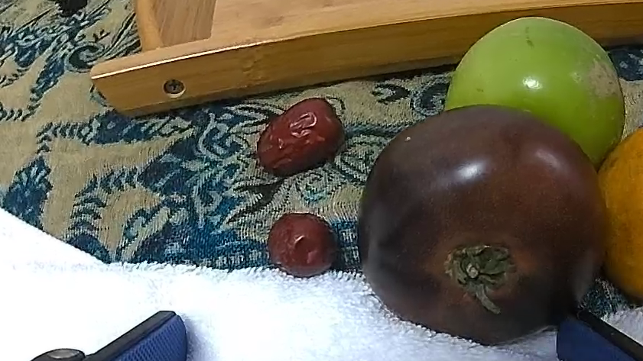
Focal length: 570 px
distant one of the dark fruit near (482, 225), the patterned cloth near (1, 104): patterned cloth
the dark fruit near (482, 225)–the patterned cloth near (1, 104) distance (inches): 10.0
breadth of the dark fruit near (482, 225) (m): 0.062
